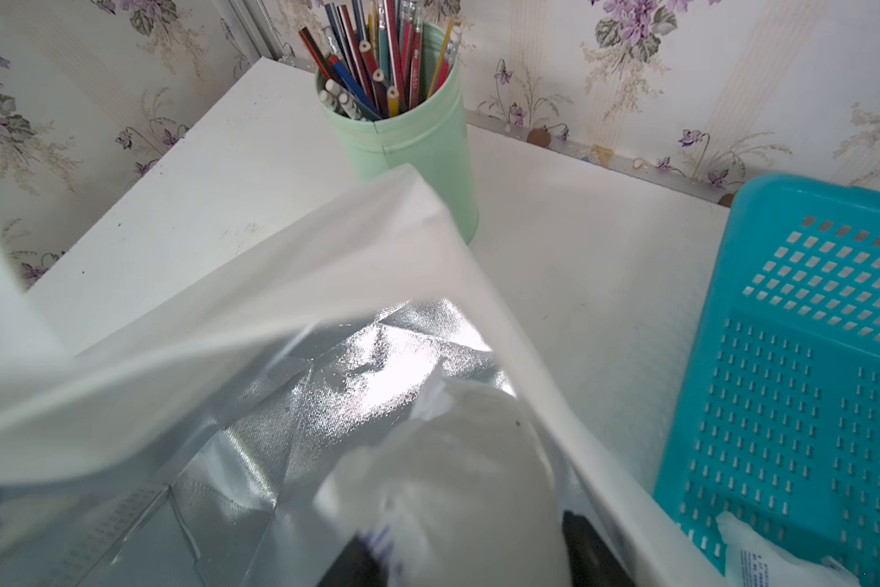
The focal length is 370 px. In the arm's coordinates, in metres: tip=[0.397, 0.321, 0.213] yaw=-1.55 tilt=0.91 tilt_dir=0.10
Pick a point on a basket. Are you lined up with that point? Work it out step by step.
Basket: at (849, 396)
Going straight down, the gripper lands at: (498, 521)
Gap right in the image ≈ 0.278 m
Gap up in the image ≈ 0.084 m
Image right, in the arm's axes = (cos(yaw), sin(yaw)) = (cos(-1.55), sin(-1.55)) = (0.021, -1.000)
Image up, in the arm's axes = (-sin(yaw), cos(yaw)) = (1.000, 0.021)
Move = gap right × image right + gap up × image up = 0.278 × (0.021, -1.000) + 0.084 × (1.000, 0.021) = (0.090, -0.276) m
Goal = tip + move = (0.397, 0.321) + (0.090, -0.276) = (0.487, 0.045) m
Length of the move = √(0.090² + (-0.276)²) = 0.290 m
Lined up (within 0.02 m)? 0.290 ≥ 0.02, so no
